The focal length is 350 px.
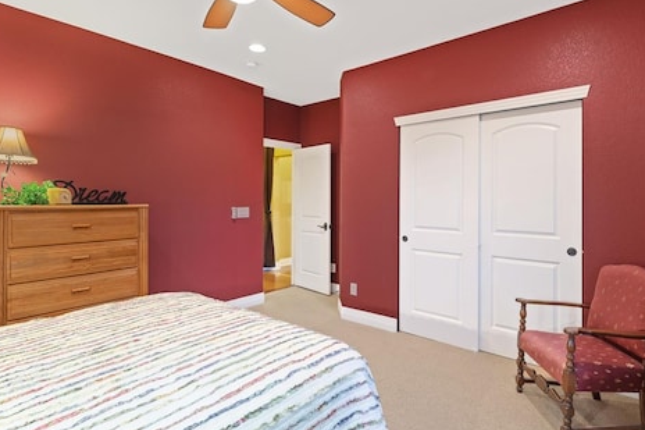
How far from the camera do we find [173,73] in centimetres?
356

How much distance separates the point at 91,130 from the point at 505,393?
12.5ft

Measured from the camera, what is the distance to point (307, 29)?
2.89 m

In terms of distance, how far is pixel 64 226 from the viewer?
8.12ft

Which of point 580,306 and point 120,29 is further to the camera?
point 120,29

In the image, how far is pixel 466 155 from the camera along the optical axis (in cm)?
300

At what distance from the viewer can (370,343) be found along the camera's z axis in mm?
3208

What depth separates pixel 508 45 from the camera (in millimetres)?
2740

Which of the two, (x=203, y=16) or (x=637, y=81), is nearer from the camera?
(x=637, y=81)

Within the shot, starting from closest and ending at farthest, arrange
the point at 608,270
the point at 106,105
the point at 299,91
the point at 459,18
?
the point at 608,270 < the point at 459,18 < the point at 106,105 < the point at 299,91

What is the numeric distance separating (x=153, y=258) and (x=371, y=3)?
294cm

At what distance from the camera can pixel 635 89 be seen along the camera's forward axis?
223cm

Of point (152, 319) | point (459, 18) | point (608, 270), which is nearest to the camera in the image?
point (152, 319)

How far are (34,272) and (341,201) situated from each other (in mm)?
2671

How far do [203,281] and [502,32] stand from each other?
3704 mm

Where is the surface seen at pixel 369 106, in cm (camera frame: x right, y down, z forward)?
(51, -116, 366)

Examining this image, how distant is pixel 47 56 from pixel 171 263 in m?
2.01

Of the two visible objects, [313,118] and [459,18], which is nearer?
[459,18]

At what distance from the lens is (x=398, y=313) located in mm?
3486

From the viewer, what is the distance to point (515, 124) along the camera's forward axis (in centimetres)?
272

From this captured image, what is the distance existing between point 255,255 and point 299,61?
90.7 inches

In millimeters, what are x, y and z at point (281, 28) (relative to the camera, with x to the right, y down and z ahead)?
(-330, -1547, 2871)

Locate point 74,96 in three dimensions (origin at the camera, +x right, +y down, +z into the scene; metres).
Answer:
(-2.05, -0.99, 2.98)
